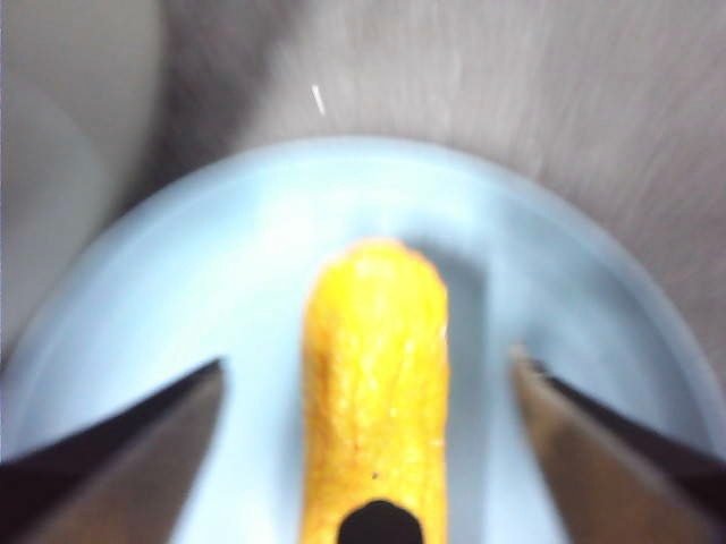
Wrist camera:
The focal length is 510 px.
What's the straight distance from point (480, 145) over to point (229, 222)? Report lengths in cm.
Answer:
8.8 centimeters.
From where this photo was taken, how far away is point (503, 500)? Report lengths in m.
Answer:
0.097 meters.
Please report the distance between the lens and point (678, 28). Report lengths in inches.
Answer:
6.9 inches.
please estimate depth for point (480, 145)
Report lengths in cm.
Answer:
17.5 centimeters.
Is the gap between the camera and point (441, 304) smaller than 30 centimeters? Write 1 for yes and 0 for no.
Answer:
1
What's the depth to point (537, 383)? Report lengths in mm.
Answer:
105 millimeters.
